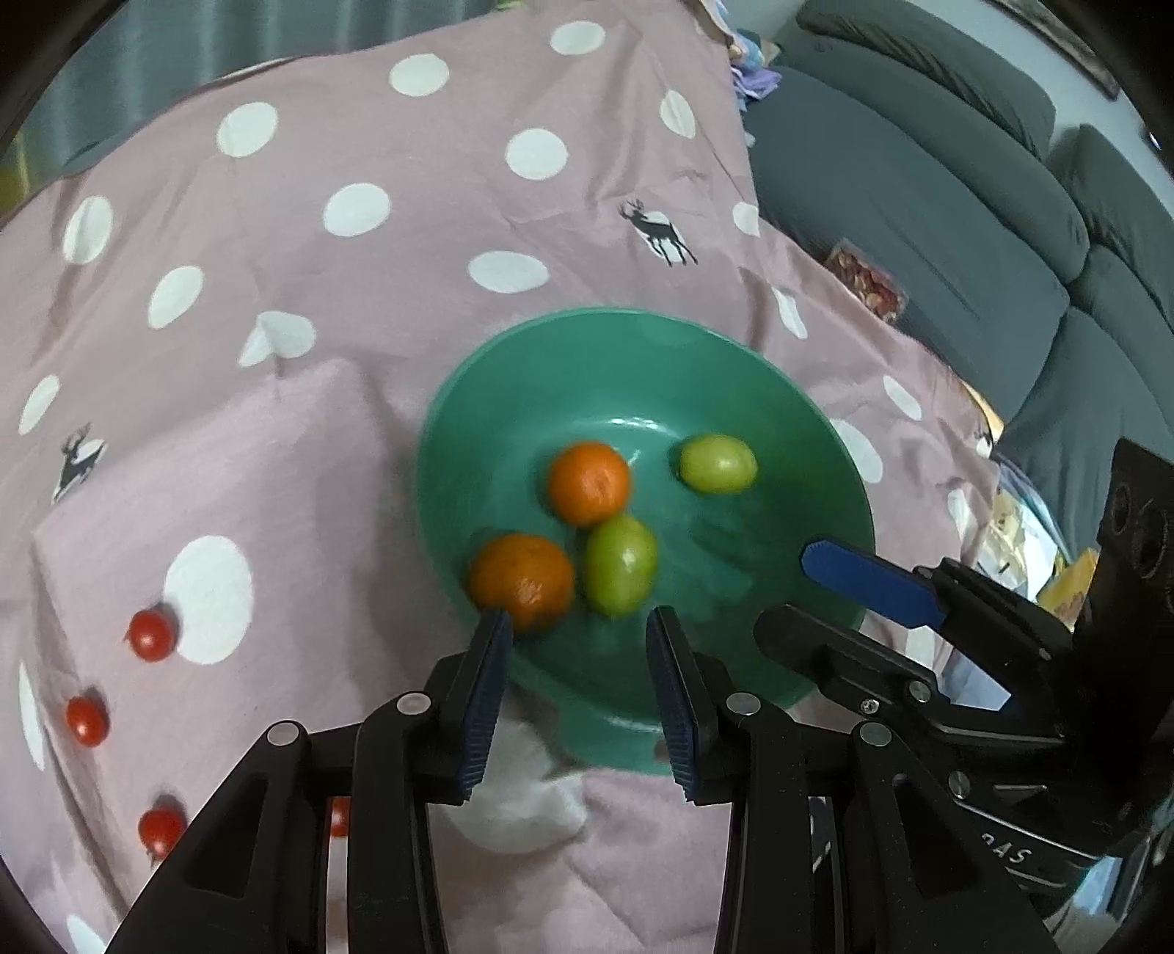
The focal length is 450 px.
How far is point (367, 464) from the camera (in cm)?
20.3
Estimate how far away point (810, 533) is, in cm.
22.3
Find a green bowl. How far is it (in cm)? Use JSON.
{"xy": [642, 382], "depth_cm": 25.5}
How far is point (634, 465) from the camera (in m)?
0.26
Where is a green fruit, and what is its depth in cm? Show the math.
Position in the image: (621, 548)
Endpoints: (614, 615), (626, 513)
Size in pixels = √((626 - 614)² + (615 - 513)²) = 103 px
True size ≈ 4.7 cm
Distance from the camera = focal length · true size / size in pixels = 450 · 4.7 / 103 = 20.5 cm
